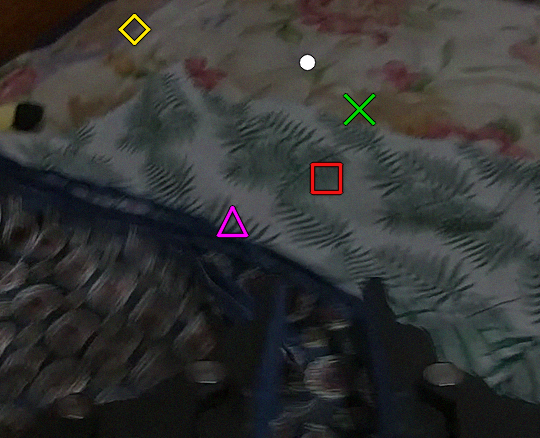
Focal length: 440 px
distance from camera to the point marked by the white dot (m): 0.79
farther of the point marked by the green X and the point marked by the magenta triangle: point marked by the green X
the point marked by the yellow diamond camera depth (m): 0.90
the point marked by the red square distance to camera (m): 0.54
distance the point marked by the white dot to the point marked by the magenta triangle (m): 0.43
